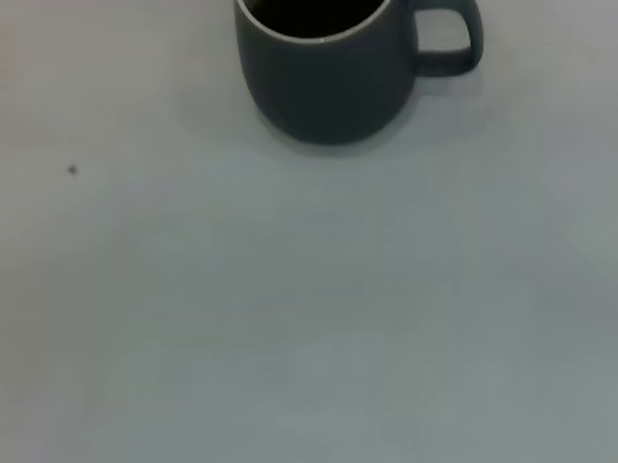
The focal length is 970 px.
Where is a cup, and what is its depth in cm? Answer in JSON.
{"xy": [333, 61], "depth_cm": 45.7}
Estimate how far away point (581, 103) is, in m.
0.52
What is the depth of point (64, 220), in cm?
52.6
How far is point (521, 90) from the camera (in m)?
0.53
